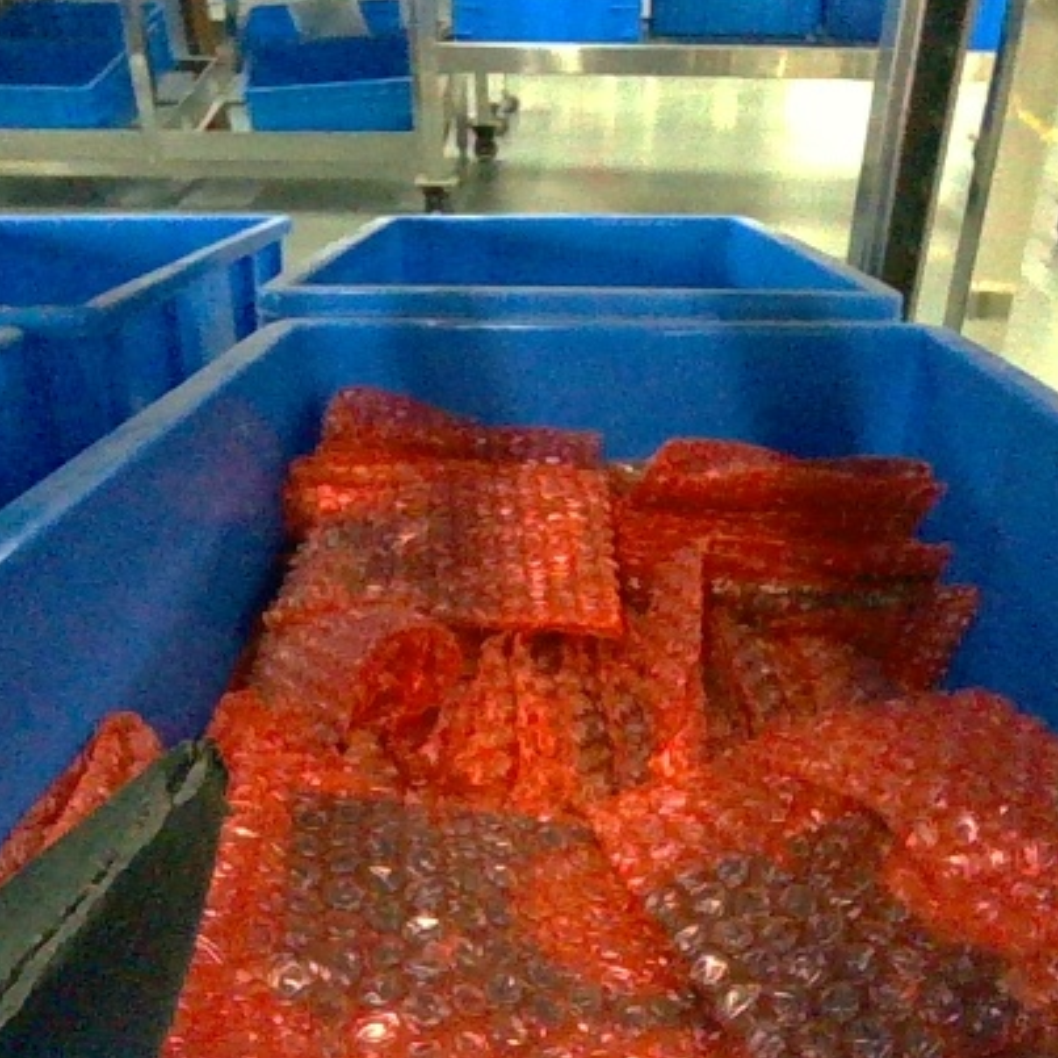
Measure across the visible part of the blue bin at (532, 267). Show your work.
True size ≈ 35.4 cm
Opposite edges: (305, 269), (846, 266)
Size in pixels = √((846 - 305)² + (269 - 266)²) = 541 px
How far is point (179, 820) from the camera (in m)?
0.089
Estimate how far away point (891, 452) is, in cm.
55.9
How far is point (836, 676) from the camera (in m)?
0.421
